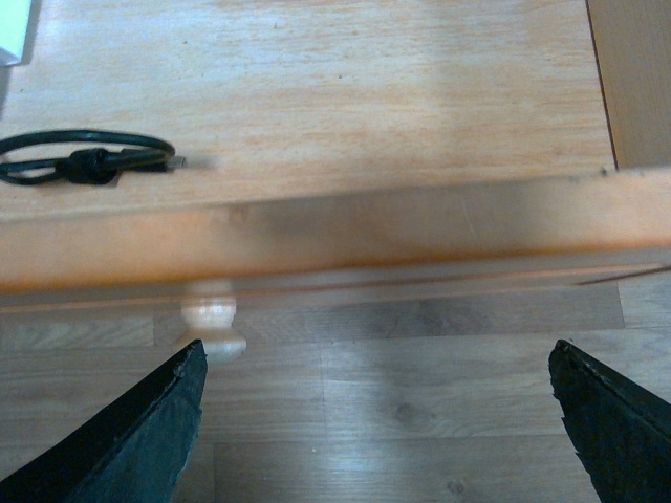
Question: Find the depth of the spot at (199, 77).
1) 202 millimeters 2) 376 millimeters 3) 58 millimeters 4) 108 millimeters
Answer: 1

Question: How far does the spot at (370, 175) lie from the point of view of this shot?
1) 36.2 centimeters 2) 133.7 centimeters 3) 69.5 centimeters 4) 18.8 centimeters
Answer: 4

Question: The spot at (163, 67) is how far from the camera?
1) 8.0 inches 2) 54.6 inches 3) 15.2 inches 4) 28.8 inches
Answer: 1

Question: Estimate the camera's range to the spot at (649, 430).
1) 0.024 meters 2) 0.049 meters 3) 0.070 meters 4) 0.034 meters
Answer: 3

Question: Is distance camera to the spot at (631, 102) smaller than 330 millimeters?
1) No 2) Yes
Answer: 2

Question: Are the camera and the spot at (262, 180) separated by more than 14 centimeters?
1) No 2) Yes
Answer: 2

